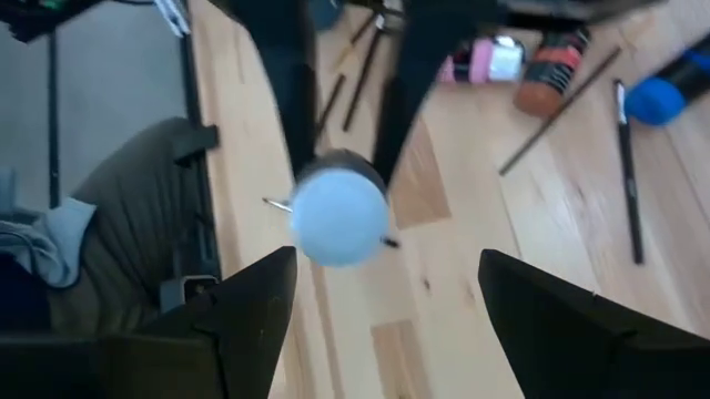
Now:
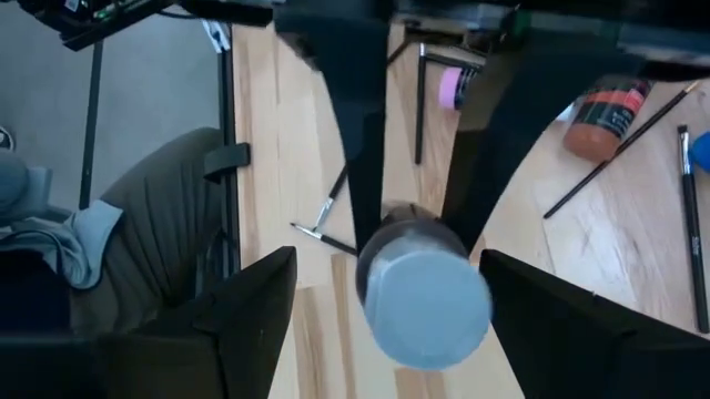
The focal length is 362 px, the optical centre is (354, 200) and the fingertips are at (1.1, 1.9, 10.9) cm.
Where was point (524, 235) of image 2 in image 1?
[484, 194]
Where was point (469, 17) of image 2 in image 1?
out of view
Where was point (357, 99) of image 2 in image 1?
[283, 50]
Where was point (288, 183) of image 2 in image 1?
[258, 161]
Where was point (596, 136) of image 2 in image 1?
[541, 93]
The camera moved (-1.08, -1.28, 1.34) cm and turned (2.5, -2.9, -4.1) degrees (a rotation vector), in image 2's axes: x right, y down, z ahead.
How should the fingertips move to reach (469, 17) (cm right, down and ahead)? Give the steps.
Same point in image 1: out of view, so can't triangulate
Depth ≈ 9.9 cm
Right of the camera = (x - centre x) × depth / focal length = (469 - 354) × 9.9 / 362 = 3.1 cm
Down from the camera = (y - centre y) × depth / focal length = (17 - 200) × 9.9 / 362 = -5.0 cm
Offset = (right, down, depth) - fingertips = (3.1, -5.0, 9.9) - (1.1, 1.9, 10.9) = (2.0, -6.9, -1.0) cm
Is that point where the fingertips would close? no
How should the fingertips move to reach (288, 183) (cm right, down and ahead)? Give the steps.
Same point in image 1: (258, 161)
Lens distortion: small
Corrected for the turn = (258, 161) rotated by (-2.5, 2.9, 4.1) degrees = (280, 171)
Disparity in y = 171 - 183 = -12 px
Pixels from centre = 171 - 200 = -29 px
Depth = (focal length × move down - pixels from centre × move ahead) / disparity = (362 × (-1.28) - (-29) × 1.34) / (-12) = (-463.36 - (-38.86)) / (-12) = -424.5 / (-12) = 35.4 cm
Right of the camera = (x - centre x) × depth / focal length = (288 - 354) × 35.4 / 362 = -6.5 cm
Down from the camera = (y - centre y) × depth / focal length = (183 - 200) × 35.4 / 362 = -1.7 cm
Offset = (right, down, depth) - fingertips = (-6.5, -1.7, 35.4) - (1.1, 1.9, 10.9) = (-7.6, -3.6, 24.5) cm
Is that point where the fingertips would close? no
